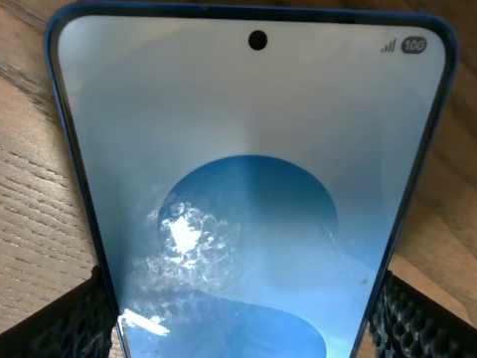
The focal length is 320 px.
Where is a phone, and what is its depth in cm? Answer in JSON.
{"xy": [248, 113], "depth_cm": 6.7}
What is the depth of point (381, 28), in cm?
6.1
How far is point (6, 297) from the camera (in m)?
0.095
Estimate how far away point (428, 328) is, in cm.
6.7
